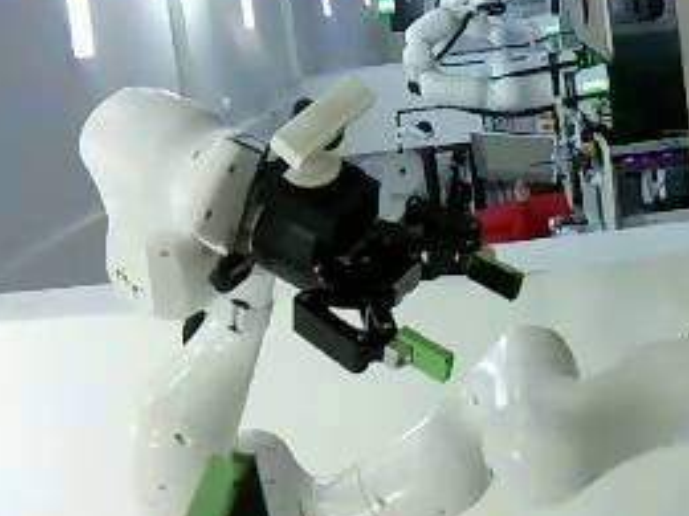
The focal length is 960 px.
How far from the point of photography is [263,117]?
4.545m

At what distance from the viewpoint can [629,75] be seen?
2.587 meters

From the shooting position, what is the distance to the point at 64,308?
6.644ft

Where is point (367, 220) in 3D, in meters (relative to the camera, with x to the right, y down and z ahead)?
(0.016, -0.026, 0.686)

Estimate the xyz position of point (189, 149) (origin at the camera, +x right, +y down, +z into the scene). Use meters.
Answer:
(-0.114, -0.077, 0.695)

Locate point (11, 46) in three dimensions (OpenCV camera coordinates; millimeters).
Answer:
(-957, -579, 2594)

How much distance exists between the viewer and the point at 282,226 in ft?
2.210

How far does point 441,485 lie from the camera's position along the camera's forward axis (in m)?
0.918

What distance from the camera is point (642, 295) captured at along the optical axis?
1.676m

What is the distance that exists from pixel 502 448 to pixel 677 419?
0.169 meters

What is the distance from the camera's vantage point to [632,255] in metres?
1.662

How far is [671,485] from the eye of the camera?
68.43 inches

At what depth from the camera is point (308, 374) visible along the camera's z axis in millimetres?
1820

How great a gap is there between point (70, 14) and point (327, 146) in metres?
2.505
